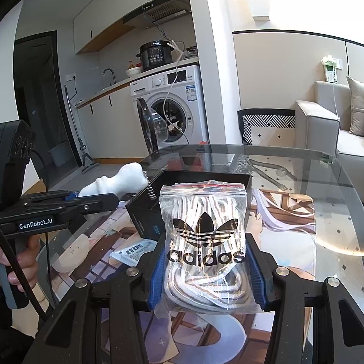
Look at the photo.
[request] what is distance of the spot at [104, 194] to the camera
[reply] That's 18.5 centimetres.
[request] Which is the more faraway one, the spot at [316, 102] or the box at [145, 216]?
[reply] The spot at [316, 102].
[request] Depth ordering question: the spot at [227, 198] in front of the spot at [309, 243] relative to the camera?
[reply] Yes.
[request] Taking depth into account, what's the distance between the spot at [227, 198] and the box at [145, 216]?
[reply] 15.7 centimetres or so.
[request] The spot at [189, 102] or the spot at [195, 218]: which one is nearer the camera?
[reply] It looks like the spot at [195, 218] is nearer.
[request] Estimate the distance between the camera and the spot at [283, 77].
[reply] About 115.1 centimetres.
